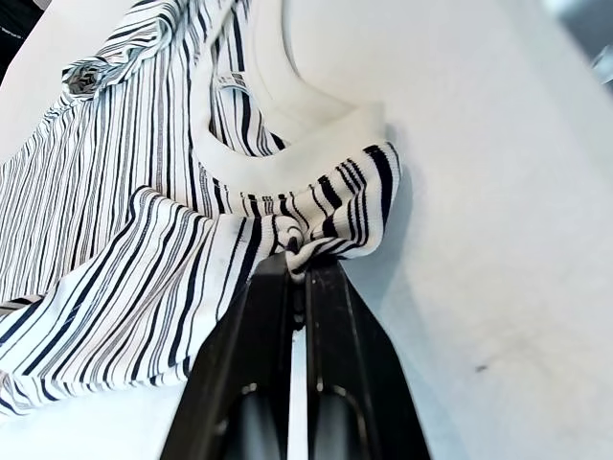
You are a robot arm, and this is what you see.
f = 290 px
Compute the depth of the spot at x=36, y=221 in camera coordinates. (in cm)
Roughly 30.1 cm from the viewpoint.

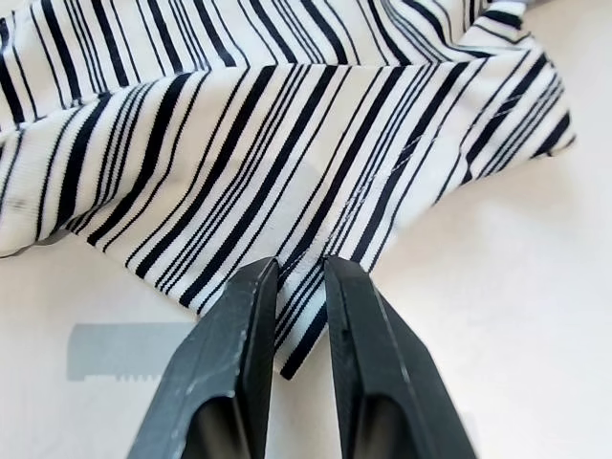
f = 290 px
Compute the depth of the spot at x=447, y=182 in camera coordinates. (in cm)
Roughly 11.0 cm from the viewpoint.

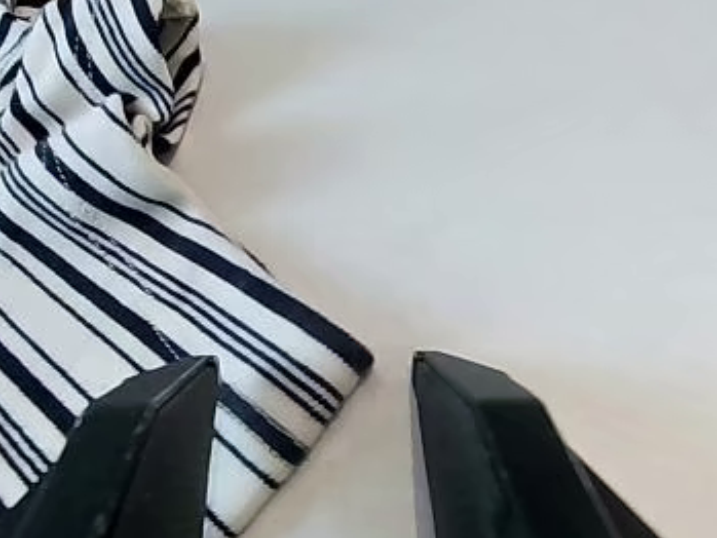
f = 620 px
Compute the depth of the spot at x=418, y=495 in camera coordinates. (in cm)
Roughly 9.8 cm from the viewpoint.

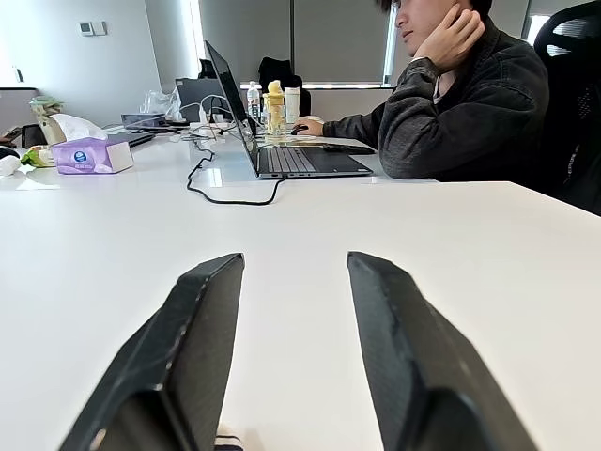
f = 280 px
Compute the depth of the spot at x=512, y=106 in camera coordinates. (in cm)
Roughly 51.8 cm from the viewpoint.

